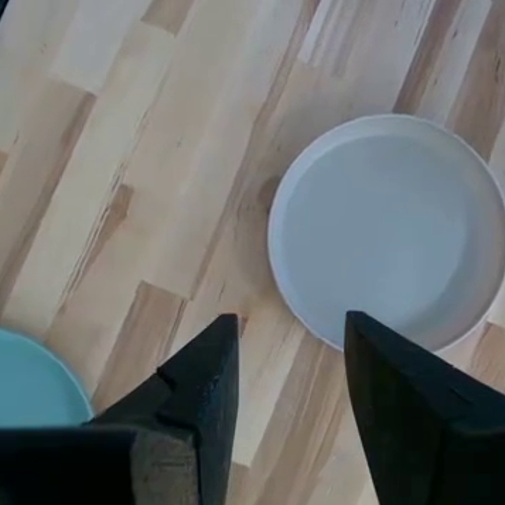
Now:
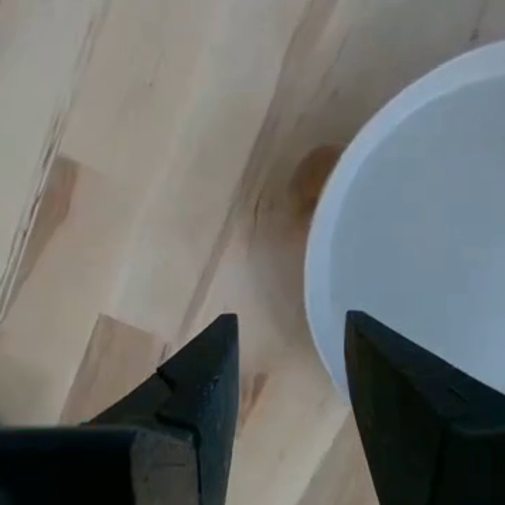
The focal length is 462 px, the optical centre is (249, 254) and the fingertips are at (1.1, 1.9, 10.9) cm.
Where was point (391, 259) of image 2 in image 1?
[318, 241]
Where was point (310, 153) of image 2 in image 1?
[267, 180]
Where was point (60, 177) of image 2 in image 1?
[122, 196]
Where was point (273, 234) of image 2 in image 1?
[249, 225]
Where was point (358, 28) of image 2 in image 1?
[289, 114]
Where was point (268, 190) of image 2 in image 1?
[245, 199]
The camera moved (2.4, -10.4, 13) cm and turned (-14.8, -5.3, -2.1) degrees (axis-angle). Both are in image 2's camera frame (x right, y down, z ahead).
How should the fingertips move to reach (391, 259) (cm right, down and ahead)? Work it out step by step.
Same point in image 1: (318, 241)
Lens distortion: small
With the camera's turn undone = (318, 241) rotated by (14.8, 5.3, 2.1) degrees = (369, 120)
Shift in y = 120 - 259 = -139 px
Pixels from centre = 120 - 254 = -134 px
Depth = (focal length × move down - pixels from centre × move ahead) / shift = (462 × (-10.4) - (-134) × 13) / (-139) = (-4804.8 - (-1742)) / (-139) = -3062.8 / (-139) = 22.0 cm
Right of the camera = (x - centre x) × depth / focal length = (391 - 249) × 22.0 / 462 = 6.8 cm
Down from the camera = (y - centre y) × depth / focal length = (259 - 254) × 22.0 / 462 = 0.2 cm
Offset = (right, down, depth) - fingertips = (6.8, 0.2, 22.0) - (1.1, 1.9, 10.9) = (5.7, -1.7, 11.1) cm
Between the fingers? no
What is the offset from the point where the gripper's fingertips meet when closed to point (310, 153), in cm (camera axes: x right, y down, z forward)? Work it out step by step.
Same point in image 1: (267, 180)
Lens distortion: small
With the camera's turn undone = (267, 180) rotated by (14.8, 5.3, 2.1) degrees = (319, 50)
Shift in y = 50 - 153 = -103 px
Pixels from centre = 50 - 254 = -204 px
Depth = (focal length × move down - pixels from centre × move ahead) / shift = (462 × (-10.4) - (-204) × 13) / (-103) = (-4804.8 - (-2652)) / (-103) = -2152.8 / (-103) = 20.9 cm
Right of the camera = (x - centre x) × depth / focal length = (310 - 249) × 20.9 / 462 = 2.8 cm
Down from the camera = (y - centre y) × depth / focal length = (153 - 254) × 20.9 / 462 = -4.6 cm
Offset = (right, down, depth) - fingertips = (2.8, -4.6, 20.9) - (1.1, 1.9, 10.9) = (1.7, -6.5, 10.0) cm
Between the fingers? no
